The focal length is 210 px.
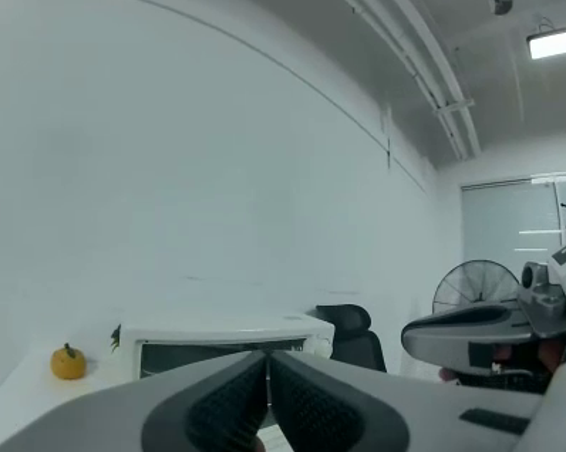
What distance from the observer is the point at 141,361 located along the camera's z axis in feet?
0.771

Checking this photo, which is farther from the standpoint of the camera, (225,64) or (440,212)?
(440,212)

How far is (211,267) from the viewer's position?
705mm

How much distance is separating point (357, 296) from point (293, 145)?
917 millimetres

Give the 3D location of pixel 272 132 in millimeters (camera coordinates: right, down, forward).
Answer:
(-44, -419, 934)

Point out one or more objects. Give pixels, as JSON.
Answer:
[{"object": "oven", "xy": [228, 351]}]

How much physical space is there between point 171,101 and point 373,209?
1273 millimetres

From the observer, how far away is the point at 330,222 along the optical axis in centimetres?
110.8

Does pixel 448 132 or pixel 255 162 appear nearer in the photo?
pixel 255 162

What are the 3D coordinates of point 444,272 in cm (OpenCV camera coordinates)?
(189.2, 49.9, 217.2)

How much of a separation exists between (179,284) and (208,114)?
0.638m

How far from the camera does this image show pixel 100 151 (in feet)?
1.706

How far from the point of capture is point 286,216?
0.932 meters

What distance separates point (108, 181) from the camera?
1.746ft

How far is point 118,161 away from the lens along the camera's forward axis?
0.554 metres

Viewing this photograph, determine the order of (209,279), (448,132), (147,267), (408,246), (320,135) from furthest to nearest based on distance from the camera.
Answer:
(448,132), (408,246), (320,135), (209,279), (147,267)

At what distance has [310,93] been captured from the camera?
1.134m

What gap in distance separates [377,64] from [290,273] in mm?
2250
